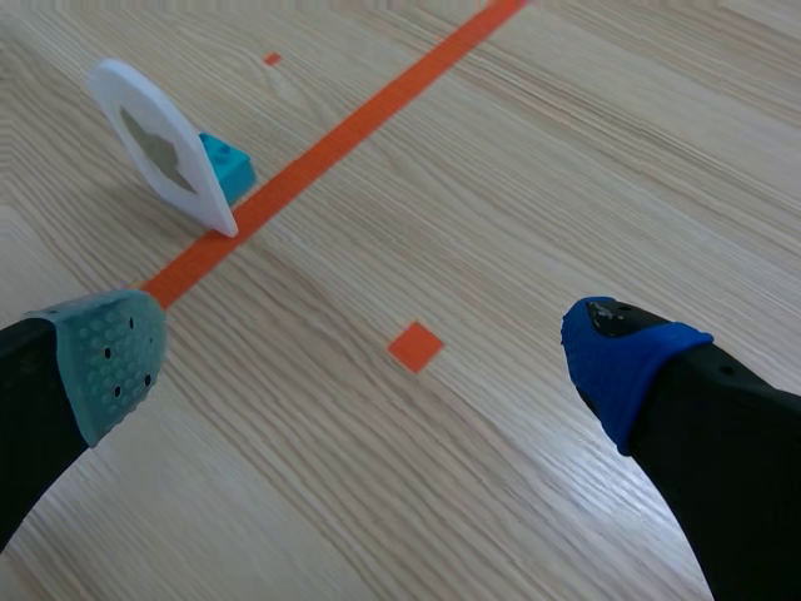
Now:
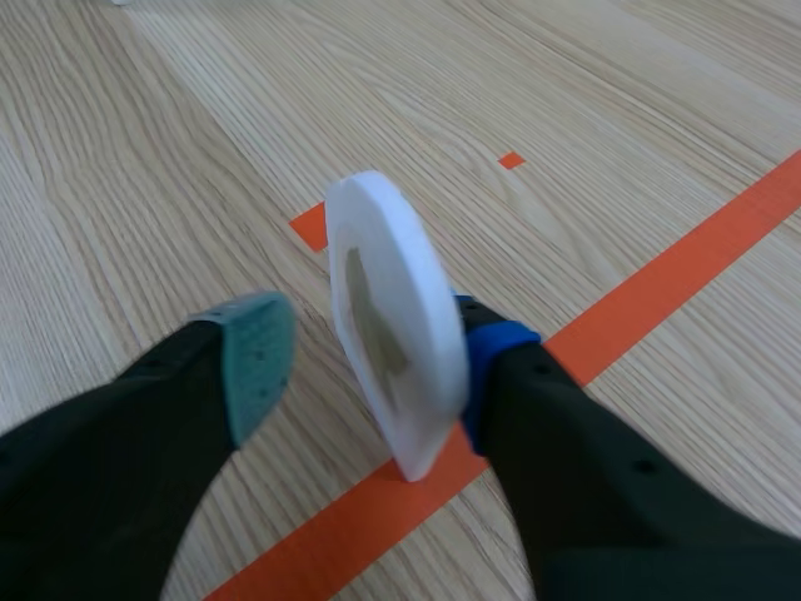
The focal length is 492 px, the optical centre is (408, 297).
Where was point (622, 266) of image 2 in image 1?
[342, 113]
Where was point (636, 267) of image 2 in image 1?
[351, 112]
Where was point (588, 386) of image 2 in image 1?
[312, 184]
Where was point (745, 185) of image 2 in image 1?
[433, 46]
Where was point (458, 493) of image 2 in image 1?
[233, 252]
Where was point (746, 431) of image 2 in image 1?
[405, 190]
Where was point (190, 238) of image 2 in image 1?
[54, 150]
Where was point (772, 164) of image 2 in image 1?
[455, 28]
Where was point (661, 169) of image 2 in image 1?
[376, 46]
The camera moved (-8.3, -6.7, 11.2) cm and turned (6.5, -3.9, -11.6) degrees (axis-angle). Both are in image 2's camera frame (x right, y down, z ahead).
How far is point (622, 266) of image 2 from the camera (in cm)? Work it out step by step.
Match in image 1: (342, 113)
Lens distortion: small
Corrected for the turn = (342, 113) rotated by (-6.5, 3.9, 11.6) degrees = (409, 169)
Disparity in x = 409 - 622 = -213 px
Pixels from centre = 409 - 408 = 1 px
Depth = (focal length × move right - pixels from centre × move ahead) / disparity = (492 × (-8.3) - 1 × 11.2) / (-213) = (-4083.6 - 11.2) / (-213) = -4094.8 / (-213) = 19.2 cm
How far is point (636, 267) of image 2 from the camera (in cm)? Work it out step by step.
Match in image 1: (351, 112)
Lens distortion: small
Corrected for the turn = (351, 112) rotated by (-6.5, 3.9, 11.6) degrees = (417, 170)
Disparity in x = 417 - 636 = -219 px
Pixels from centre = 417 - 408 = 9 px
Depth = (focal length × move right - pixels from centre × move ahead) / disparity = (492 × (-8.3) - 9 × 11.2) / (-219) = (-4083.6 - 100.8) / (-219) = -4184.4 / (-219) = 19.1 cm
